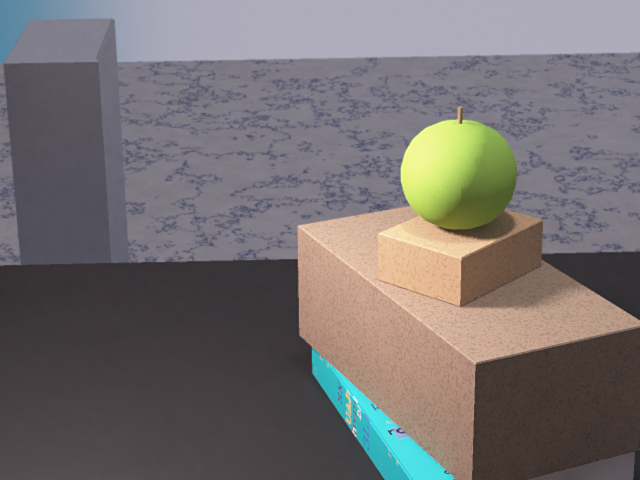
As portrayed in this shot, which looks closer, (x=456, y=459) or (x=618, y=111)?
(x=456, y=459)

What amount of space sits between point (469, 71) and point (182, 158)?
1.178 m

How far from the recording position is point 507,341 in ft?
2.817

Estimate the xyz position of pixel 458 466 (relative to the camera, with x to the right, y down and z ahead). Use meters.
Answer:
(0.079, 0.128, 0.872)

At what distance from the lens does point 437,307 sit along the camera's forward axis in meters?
0.903

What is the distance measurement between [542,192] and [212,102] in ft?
3.877

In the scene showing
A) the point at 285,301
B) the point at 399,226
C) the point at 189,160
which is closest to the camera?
the point at 399,226

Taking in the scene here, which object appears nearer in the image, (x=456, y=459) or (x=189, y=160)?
(x=456, y=459)

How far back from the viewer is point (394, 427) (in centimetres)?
93.8

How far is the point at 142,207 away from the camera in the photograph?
3.688 m

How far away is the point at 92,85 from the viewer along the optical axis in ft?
6.680

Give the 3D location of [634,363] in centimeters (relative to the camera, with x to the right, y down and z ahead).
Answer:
(18.1, 7.1, 88.3)

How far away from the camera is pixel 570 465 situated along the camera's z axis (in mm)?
888

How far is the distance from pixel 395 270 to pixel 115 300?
329mm

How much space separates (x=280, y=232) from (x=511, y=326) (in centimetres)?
265.5

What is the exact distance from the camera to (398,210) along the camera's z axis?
41.59 inches

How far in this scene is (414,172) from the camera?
91.0 centimetres
